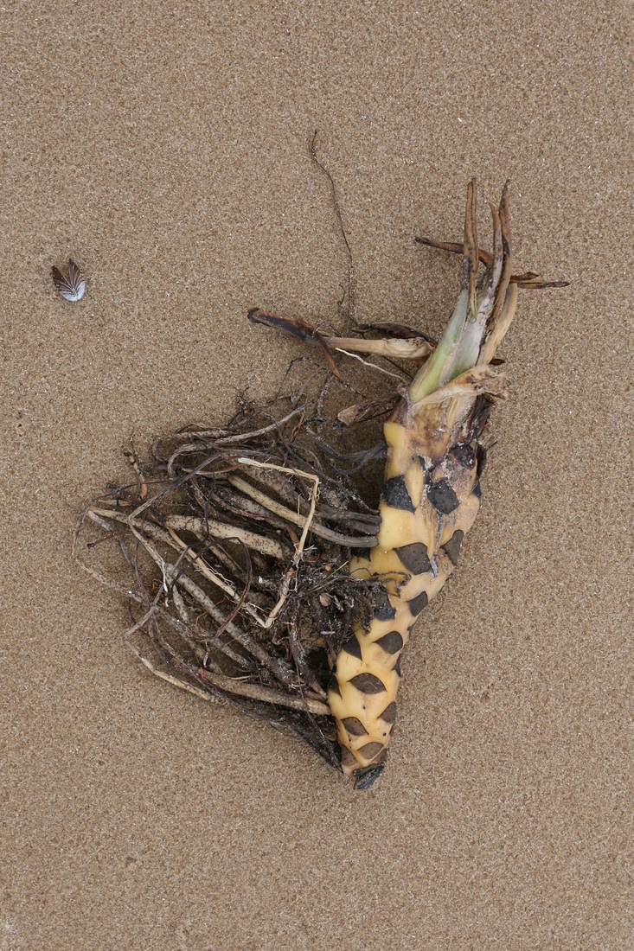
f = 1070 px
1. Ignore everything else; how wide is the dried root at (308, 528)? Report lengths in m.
About 0.173 m
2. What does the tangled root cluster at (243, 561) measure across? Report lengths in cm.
About 16.0 cm
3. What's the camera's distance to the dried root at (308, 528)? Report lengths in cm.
About 59.8 cm
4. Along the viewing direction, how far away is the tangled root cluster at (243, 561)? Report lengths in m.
About 0.642 m
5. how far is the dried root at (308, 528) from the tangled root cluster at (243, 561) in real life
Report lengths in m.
About 0.063 m
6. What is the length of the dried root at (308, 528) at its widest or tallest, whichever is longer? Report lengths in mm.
About 338 mm
